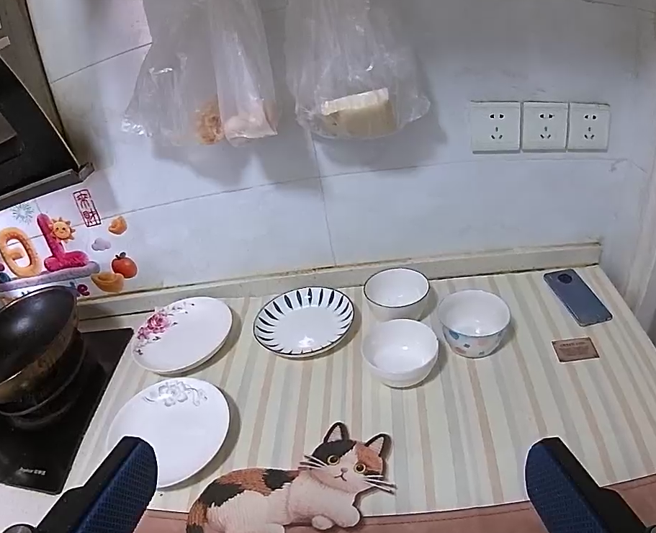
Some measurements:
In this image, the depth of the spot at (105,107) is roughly 0.70 m.
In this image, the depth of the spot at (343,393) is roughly 0.66 m.
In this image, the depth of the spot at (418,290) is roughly 0.77 m.
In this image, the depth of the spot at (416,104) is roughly 0.63 m.
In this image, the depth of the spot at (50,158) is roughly 0.65 m.
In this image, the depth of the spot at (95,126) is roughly 0.72 m.
